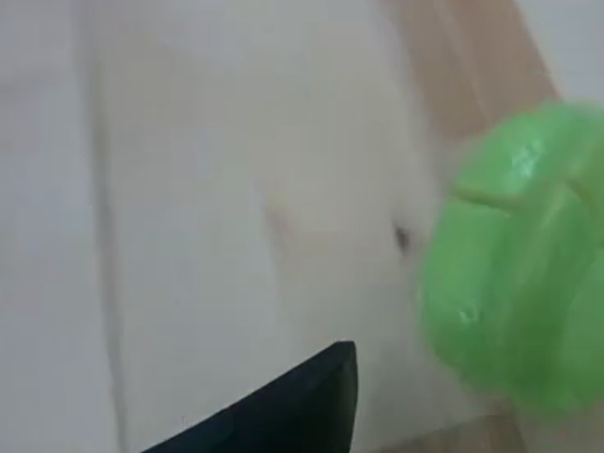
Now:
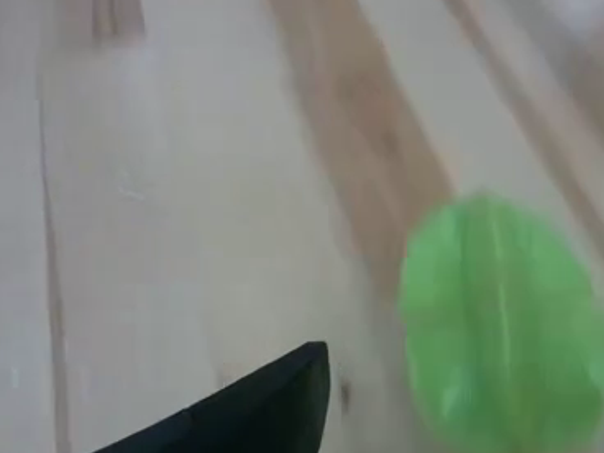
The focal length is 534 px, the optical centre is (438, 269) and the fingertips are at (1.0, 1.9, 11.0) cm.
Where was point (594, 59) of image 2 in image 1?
out of view
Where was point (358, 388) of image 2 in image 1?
[416, 233]
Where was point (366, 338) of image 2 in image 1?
[425, 184]
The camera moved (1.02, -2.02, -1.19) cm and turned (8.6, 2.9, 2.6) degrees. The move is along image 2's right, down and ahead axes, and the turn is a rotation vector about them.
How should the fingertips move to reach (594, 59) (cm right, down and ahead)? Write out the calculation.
In image 1: out of view, so can't triangulate
Depth ≈ 21.7 cm
Right of the camera = (x - centre x) · depth / focal length = (594 - 438) · 21.7 / 534 = 6.3 cm
Down from the camera = (y - centre y) · depth / focal length = (59 - 269) · 21.7 / 534 = -8.5 cm
Offset = (right, down, depth) - fingertips = (6.3, -8.5, 21.7) - (1.0, 1.9, 11.0) = (5.3, -10.4, 10.7) cm
Between the fingers? no
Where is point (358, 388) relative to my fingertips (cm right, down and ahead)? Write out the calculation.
In image 1: (416, 233)
Lens distortion: small
Corrected for the turn = (416, 233) rotated by (-8.6, -2.9, -2.6) degrees = (389, 315)
Disparity in y = 315 - 388 = -73 px
Pixels from centre = 315 - 269 = 46 px
Depth = (focal length · move down - pixels from centre · move ahead) / disparity = (534 · (-2.02) - 46 · (-1.19)) / (-73) = (-1078.68 - (-54.74)) / (-73) = -1023.94 / (-73) = 14.0 cm
Right of the camera = (x - centre x) · depth / focal length = (358 - 438) · 14.0 / 534 = -2.1 cm
Down from the camera = (y - centre y) · depth / focal length = (388 - 269) · 14.0 / 534 = 3.1 cm
Offset = (right, down, depth) - fingertips = (-2.1, 3.1, 14.0) - (1.0, 1.9, 11.0) = (-3.1, 1.2, 3.0) cm
Between the fingers? no
